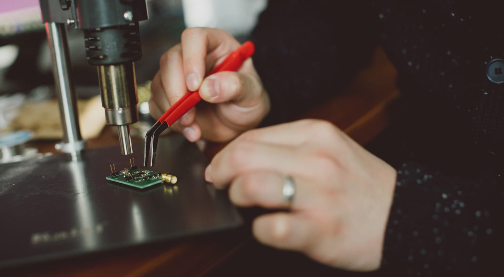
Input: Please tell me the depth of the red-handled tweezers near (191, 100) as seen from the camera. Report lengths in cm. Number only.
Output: 47.4
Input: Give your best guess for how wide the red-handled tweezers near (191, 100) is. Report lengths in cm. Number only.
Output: 1.2
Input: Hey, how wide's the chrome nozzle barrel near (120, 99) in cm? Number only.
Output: 2.6
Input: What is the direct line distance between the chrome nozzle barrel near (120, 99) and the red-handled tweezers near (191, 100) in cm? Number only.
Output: 6.8
